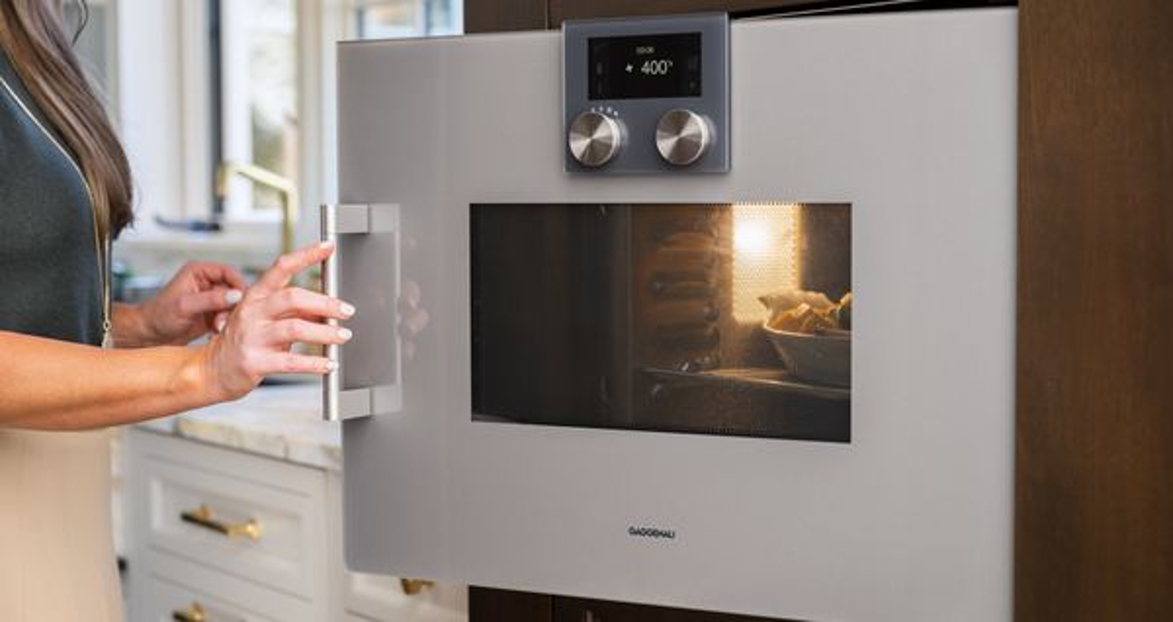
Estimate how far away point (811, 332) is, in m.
1.083
